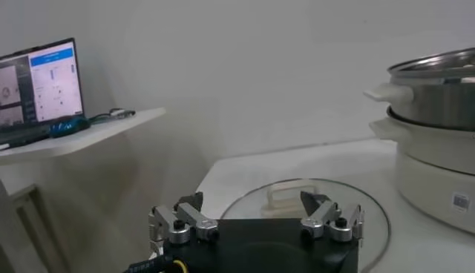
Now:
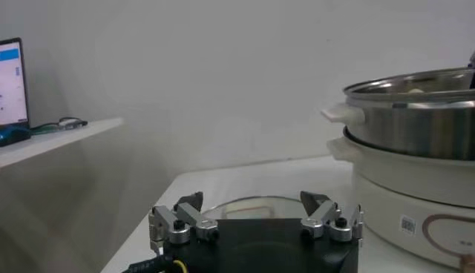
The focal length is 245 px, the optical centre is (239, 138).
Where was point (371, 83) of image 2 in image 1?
[418, 61]
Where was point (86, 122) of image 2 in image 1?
[134, 112]
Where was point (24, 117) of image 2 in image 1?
[80, 110]
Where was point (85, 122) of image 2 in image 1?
[134, 112]
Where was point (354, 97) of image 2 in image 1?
[400, 76]
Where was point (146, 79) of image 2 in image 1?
[185, 70]
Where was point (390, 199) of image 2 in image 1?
[439, 176]
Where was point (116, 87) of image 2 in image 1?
[157, 80]
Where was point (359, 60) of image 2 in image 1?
[400, 40]
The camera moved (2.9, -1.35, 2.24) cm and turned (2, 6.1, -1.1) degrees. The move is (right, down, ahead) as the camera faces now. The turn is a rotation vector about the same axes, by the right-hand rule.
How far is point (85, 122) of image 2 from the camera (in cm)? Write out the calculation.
Match in image 1: (134, 112)
Lens distortion: small
Without the rotation = (134, 112) rotated by (-2, -6.1, 1.1) degrees = (102, 117)
Disparity in x = 102 - 85 = 17 px
Pixels from centre = 102 - 239 = -137 px
Depth = (focal length × move right - pixels from centre × move ahead) / disparity = (245 × 2.9 - (-137) × 2.24) / 17 = (710.5 - (-306.88)) / 17 = 1017.38 / 17 = 59.8 cm
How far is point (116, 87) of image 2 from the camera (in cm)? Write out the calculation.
Match in image 1: (157, 80)
Lens distortion: small
Without the rotation = (157, 80) rotated by (-2, -6.1, 1.1) degrees = (129, 85)
Disparity in x = 129 - 116 = 13 px
Pixels from centre = 129 - 239 = -110 px
Depth = (focal length × move right - pixels from centre × move ahead) / disparity = (245 × 2.9 - (-110) × 2.24) / 13 = (710.5 - (-246.4)) / 13 = 956.9 / 13 = 73.6 cm
